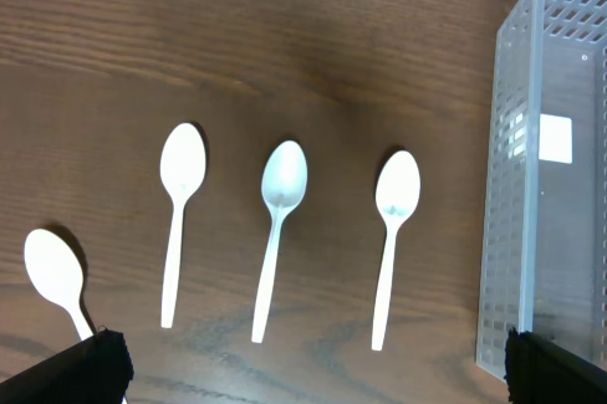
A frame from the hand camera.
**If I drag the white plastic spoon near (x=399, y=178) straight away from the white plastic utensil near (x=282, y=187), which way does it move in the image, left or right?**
right

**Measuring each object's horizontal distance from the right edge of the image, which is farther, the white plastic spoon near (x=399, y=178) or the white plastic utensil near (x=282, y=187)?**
the white plastic utensil

